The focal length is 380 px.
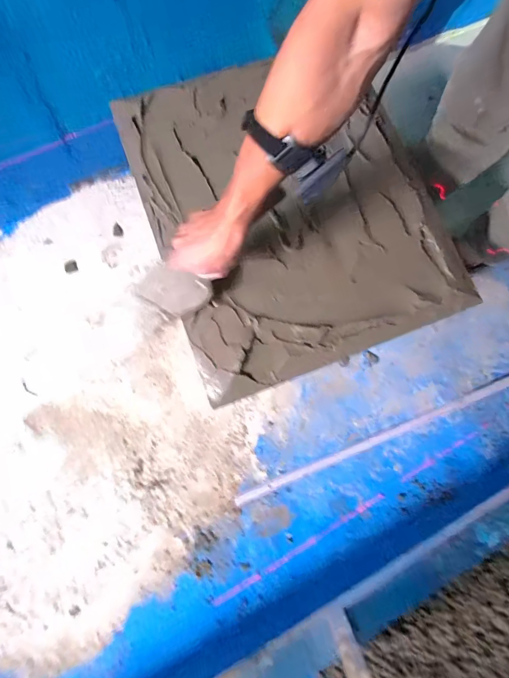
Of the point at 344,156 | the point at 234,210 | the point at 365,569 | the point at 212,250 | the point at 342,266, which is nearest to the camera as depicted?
the point at 344,156

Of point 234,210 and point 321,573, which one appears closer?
point 234,210

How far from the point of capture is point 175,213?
0.627 metres

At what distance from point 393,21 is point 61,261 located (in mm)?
967

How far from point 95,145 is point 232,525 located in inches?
38.23

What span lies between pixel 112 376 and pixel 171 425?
192 millimetres

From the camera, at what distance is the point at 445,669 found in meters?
0.770

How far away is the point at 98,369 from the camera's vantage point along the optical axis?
99.4 cm

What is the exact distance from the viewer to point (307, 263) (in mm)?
647

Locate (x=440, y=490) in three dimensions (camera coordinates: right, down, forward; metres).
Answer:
(0.449, 0.338, 0.976)

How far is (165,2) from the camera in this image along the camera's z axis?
611 millimetres

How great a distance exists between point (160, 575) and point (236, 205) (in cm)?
89.6

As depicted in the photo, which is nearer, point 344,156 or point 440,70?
point 344,156

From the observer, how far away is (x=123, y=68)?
0.708 metres

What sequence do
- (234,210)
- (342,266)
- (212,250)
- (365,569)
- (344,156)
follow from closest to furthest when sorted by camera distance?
(344,156) → (234,210) → (212,250) → (342,266) → (365,569)

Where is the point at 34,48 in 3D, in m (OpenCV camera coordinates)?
(-0.399, -0.535, 0.611)

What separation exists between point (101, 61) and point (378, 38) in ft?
2.167

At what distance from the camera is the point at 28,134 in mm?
779

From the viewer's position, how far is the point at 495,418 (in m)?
1.011

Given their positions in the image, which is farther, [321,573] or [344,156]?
[321,573]

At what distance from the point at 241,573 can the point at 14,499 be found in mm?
558

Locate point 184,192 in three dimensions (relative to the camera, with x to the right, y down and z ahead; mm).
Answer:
(-124, -270, 637)

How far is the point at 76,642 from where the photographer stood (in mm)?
968
